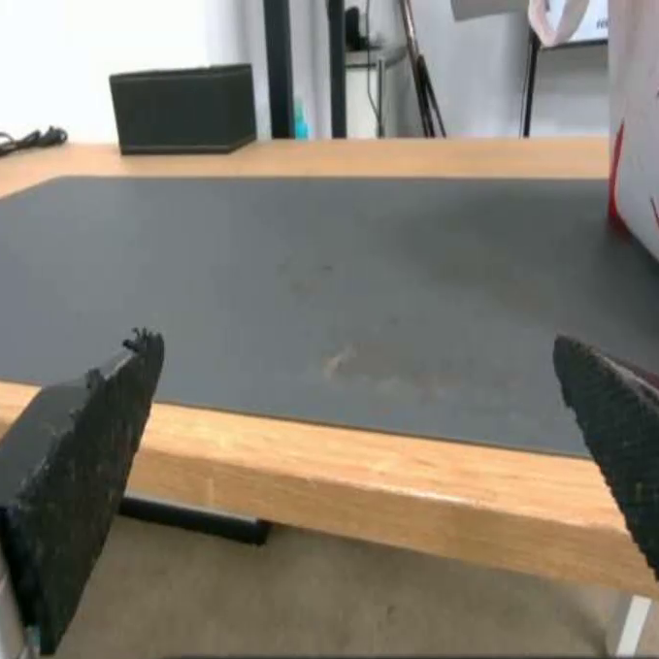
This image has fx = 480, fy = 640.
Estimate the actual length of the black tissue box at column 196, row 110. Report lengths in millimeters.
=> Best guess, 221 millimeters.
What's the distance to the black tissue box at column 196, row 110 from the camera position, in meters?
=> Roughly 0.733 meters from the viewpoint.
